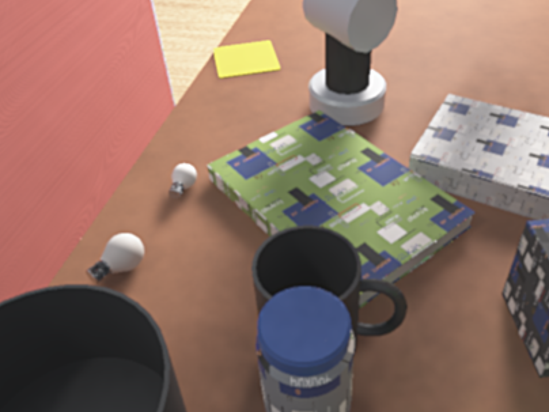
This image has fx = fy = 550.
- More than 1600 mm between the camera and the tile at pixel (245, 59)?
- no
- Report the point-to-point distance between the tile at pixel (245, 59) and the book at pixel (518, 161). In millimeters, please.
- 430 mm
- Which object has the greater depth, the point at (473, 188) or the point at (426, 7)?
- the point at (426, 7)
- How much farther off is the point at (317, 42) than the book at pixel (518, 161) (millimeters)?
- 285 mm
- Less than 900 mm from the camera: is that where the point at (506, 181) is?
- yes
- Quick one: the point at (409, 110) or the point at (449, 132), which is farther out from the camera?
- the point at (409, 110)
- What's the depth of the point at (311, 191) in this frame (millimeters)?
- 575 mm
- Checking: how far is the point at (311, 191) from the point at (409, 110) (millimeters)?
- 218 mm
